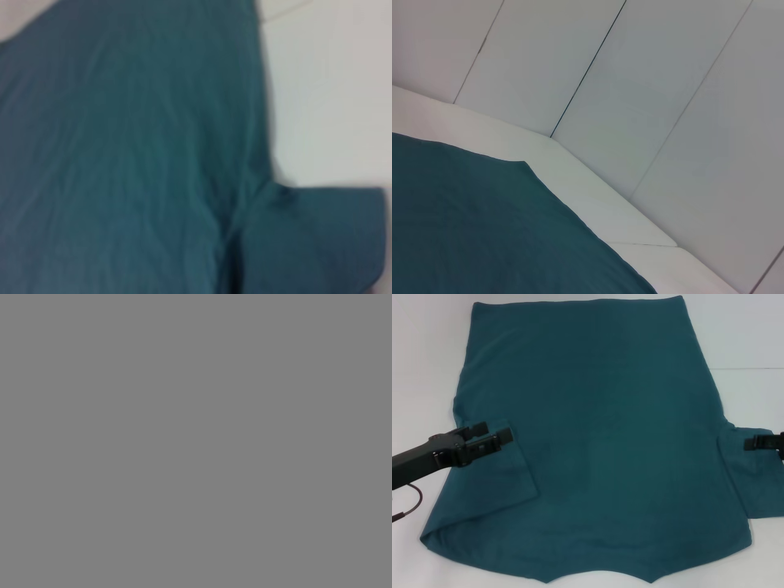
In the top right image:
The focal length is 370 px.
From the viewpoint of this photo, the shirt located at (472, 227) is 47.8 centimeters away.
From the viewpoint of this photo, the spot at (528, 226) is 56.4 centimeters away.
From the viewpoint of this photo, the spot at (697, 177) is 94.8 centimeters away.
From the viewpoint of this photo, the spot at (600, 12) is 113.9 centimeters away.
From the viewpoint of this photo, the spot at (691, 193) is 94.8 centimeters away.
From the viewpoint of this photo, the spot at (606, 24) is 117.6 centimeters away.
